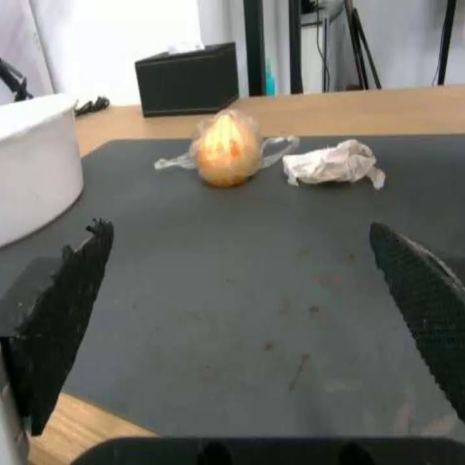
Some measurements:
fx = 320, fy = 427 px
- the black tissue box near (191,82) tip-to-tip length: 22 cm
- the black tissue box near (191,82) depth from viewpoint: 67 cm
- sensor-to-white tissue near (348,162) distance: 33 cm
